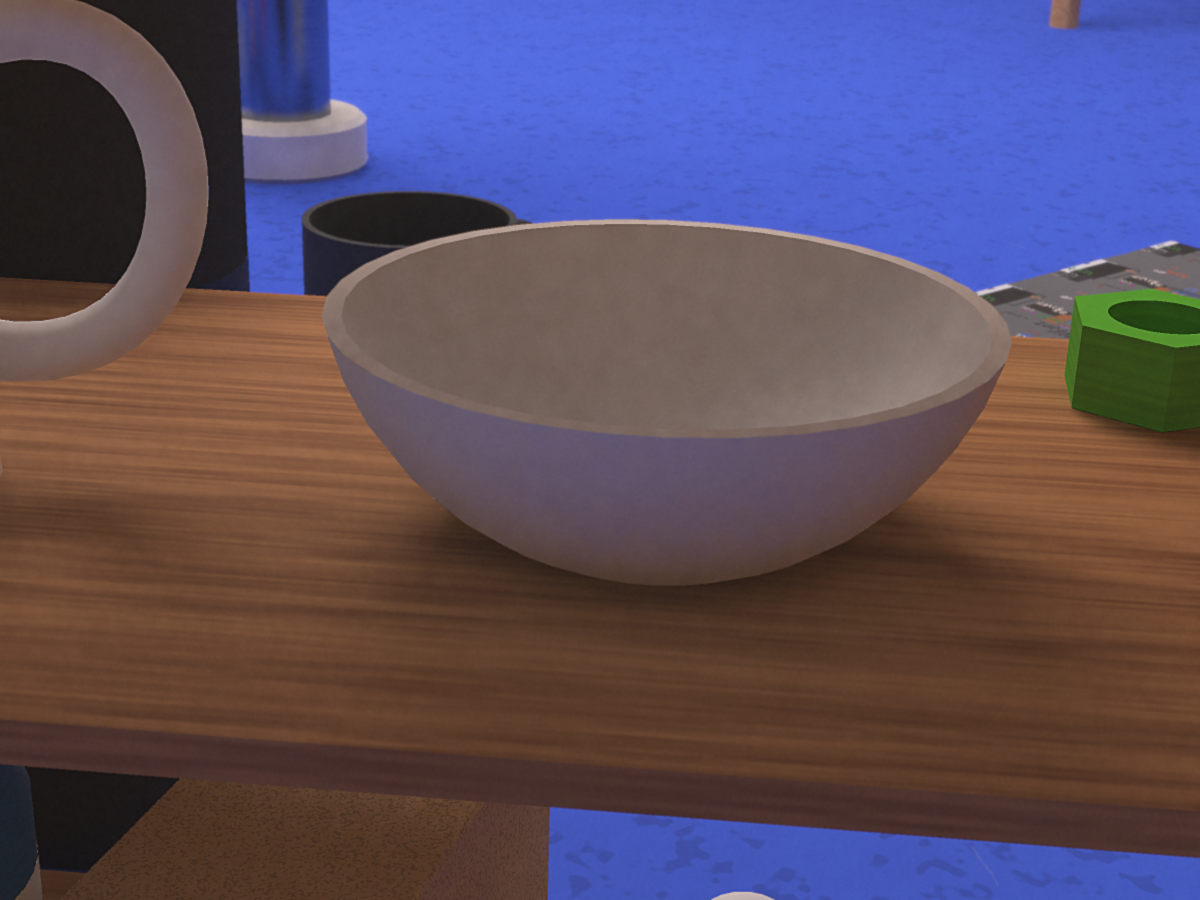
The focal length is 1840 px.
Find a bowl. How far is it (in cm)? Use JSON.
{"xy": [663, 365], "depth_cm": 33.2}
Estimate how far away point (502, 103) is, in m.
1.395
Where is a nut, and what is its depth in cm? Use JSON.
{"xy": [1136, 359], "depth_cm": 34.4}
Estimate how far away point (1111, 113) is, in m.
1.429
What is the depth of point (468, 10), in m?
1.792
